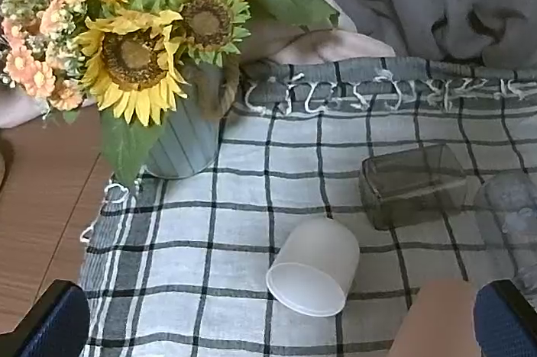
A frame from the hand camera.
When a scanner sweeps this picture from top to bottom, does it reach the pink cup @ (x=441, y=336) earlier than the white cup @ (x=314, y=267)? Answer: no
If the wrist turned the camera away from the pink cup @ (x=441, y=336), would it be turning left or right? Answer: left
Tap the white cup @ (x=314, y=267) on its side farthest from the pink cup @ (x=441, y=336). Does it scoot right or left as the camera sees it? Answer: right
